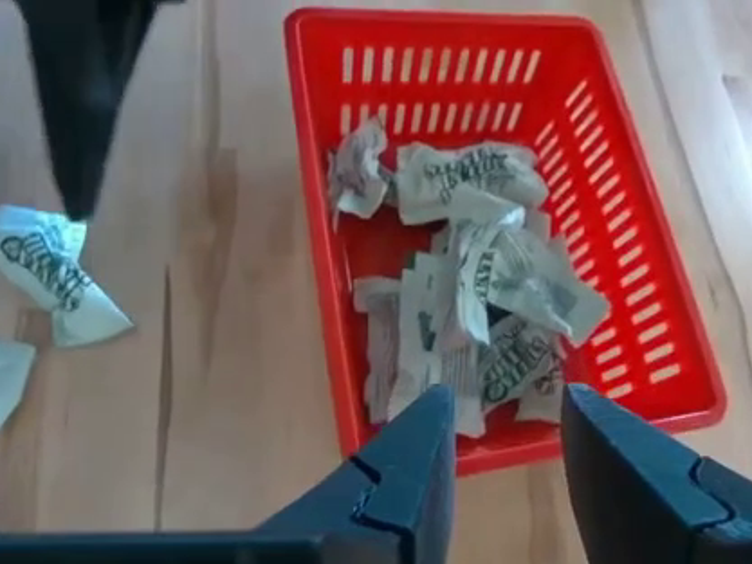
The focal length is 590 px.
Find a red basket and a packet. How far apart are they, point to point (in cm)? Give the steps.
Red basket: pixel (466, 78), depth ≈ 22.2 cm
Packet: pixel (29, 240), depth ≈ 18.3 cm
Offset in the image plane ≈ 15.2 cm
Depth offset = 22.2 - 18.3 = 3.9 cm
Total distance = √(offset in the image plane² + depth offset²) = √(15.2² + 3.9²) = 15.7 cm
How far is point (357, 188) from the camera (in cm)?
20.2
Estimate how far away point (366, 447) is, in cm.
8.0
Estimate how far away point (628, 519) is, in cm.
7.4
